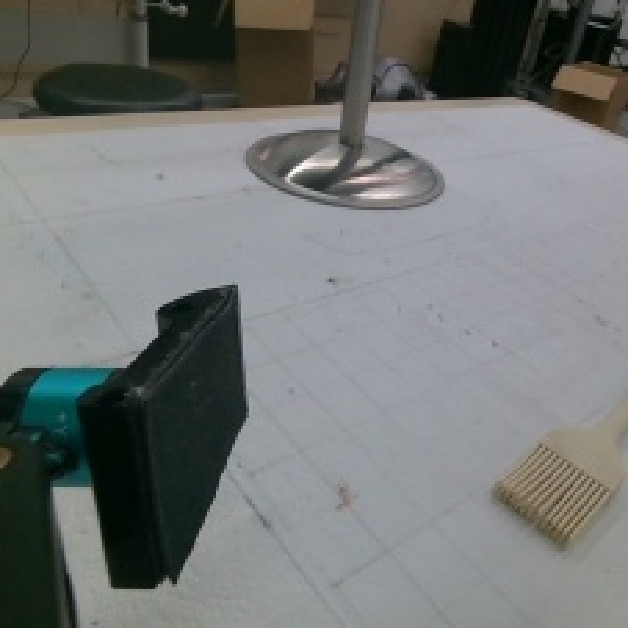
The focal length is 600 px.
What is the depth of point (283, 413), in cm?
22.8
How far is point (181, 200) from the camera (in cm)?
36.6
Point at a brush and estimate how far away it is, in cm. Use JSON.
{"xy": [560, 488], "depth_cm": 21.7}
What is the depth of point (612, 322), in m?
0.329
